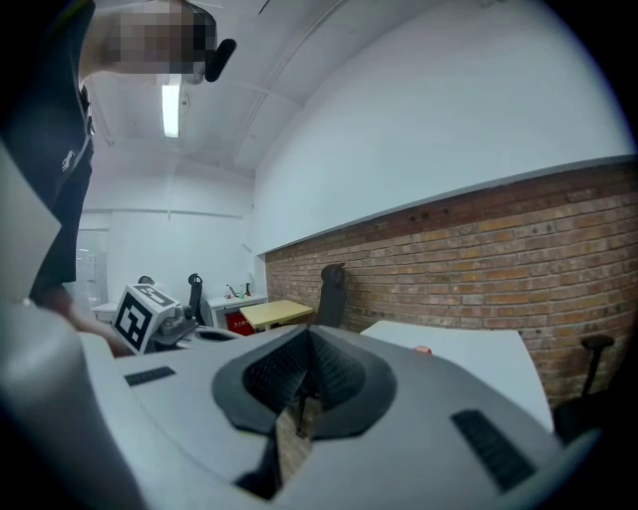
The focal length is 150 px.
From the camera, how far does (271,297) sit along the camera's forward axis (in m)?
2.143

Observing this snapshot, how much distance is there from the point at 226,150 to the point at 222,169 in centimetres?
33.2

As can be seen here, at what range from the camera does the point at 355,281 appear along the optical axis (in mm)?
1071

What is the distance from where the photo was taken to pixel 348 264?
112.3 centimetres

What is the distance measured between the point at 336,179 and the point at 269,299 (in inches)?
75.79

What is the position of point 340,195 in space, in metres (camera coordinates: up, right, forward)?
(0.405, 0.149, 0.995)

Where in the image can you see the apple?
(424, 350)

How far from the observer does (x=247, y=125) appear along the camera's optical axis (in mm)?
1487

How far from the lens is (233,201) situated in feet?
7.052

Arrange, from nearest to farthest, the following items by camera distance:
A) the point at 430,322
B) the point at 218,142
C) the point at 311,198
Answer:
the point at 430,322
the point at 311,198
the point at 218,142

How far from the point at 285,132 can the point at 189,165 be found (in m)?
1.572

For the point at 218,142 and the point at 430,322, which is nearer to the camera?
the point at 430,322

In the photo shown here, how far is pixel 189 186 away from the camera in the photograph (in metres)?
1.700

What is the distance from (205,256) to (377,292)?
83.77 inches

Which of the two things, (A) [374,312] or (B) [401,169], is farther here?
(A) [374,312]

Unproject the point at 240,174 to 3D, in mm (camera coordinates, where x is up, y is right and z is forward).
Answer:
(1382, -1353, 2271)

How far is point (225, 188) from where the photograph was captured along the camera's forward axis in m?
2.078

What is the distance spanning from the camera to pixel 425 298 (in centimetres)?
71.2
